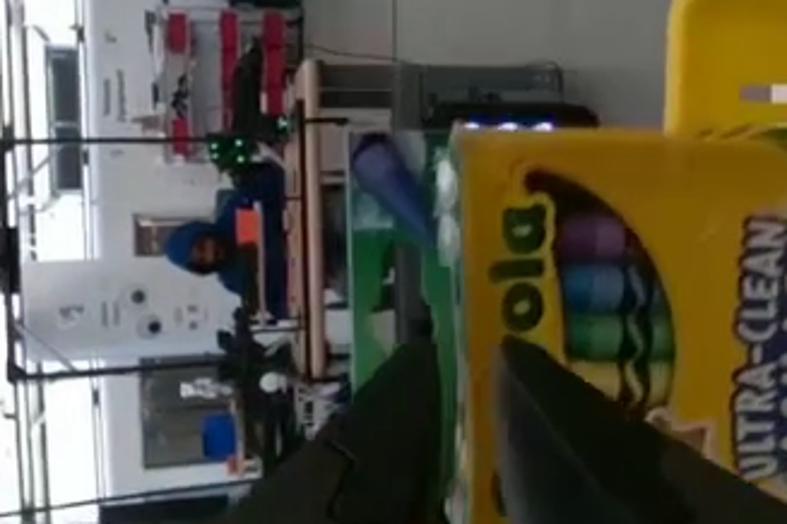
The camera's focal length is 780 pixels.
So is the yellow-and-green cardboard crayon box at 778,335 left of the fingers, or right of them?
right

Forward distance along the tool axis, fingertips to the yellow-and-green cardboard crayon box at 778,335? I need it in inches.
around 0.5 in

